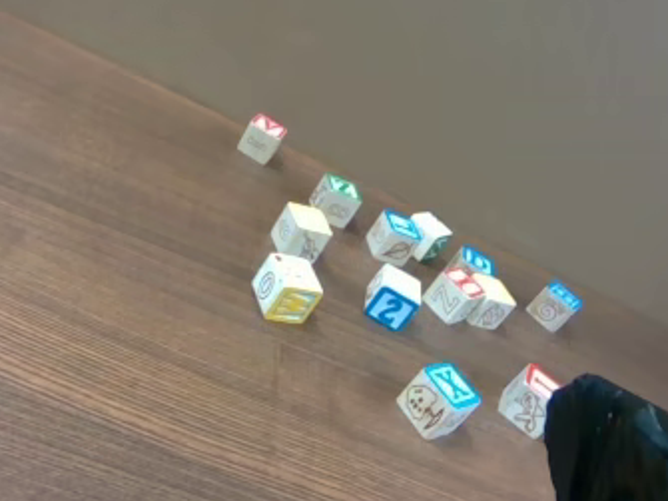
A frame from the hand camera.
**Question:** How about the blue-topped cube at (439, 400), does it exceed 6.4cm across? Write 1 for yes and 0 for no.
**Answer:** 0

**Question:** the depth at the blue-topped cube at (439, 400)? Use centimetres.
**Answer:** 37.3

